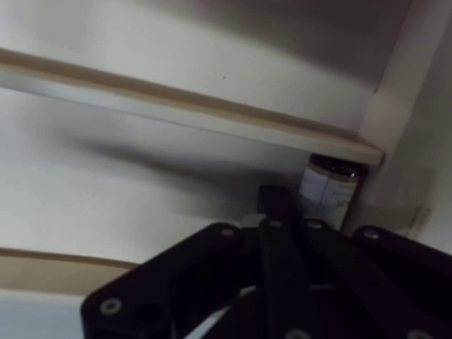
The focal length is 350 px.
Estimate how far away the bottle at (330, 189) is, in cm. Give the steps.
Real size ≈ 2.4 cm
Endpoints: (302, 178), (351, 198)
Size in the image = √((351 − 302)² + (198 − 178)²) = 53 px
Depth = focal length × real size ÷ size in the image = 350 × 2.4 ÷ 53 = 15.8 cm
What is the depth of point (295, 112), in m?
0.167
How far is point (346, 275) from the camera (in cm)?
9.2
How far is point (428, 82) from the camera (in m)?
0.143
